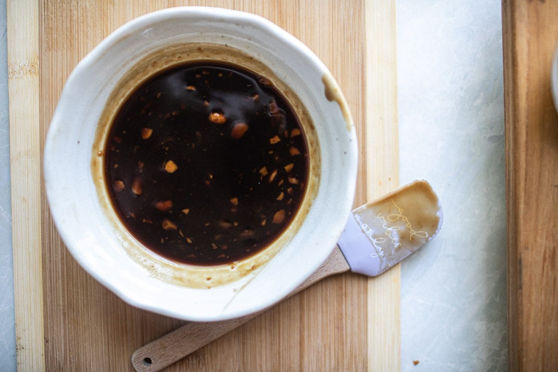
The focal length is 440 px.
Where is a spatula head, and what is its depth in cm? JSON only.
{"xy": [390, 227], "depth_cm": 24.7}
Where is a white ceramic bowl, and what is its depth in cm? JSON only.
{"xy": [91, 195], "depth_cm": 24.5}
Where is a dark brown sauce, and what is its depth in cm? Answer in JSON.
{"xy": [206, 164], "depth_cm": 24.8}
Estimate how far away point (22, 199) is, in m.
0.24
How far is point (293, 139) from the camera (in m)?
0.25
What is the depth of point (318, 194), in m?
0.24
